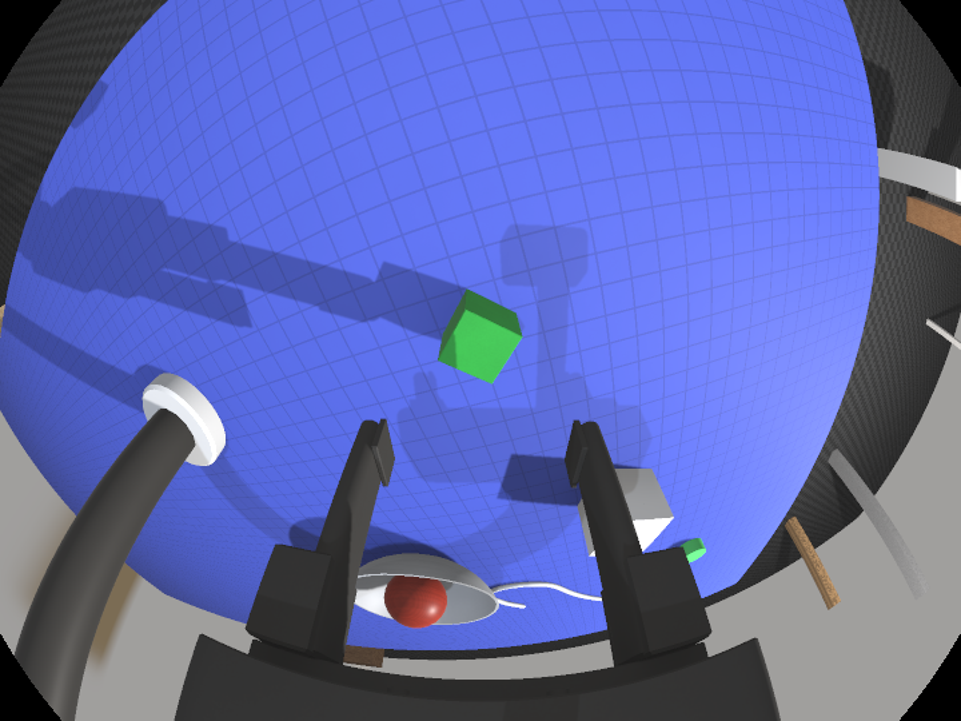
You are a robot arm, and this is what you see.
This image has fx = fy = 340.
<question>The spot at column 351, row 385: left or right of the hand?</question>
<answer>Left</answer>
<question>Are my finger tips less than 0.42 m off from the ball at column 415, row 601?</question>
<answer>Yep</answer>
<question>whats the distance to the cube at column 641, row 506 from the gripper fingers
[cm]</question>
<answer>Approx. 16.0 cm</answer>
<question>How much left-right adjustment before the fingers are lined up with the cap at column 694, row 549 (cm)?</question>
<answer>26.3 cm to the right</answer>
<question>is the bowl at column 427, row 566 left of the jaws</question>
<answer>Yep</answer>
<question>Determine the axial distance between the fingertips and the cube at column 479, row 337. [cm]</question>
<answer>Approx. 3.9 cm</answer>
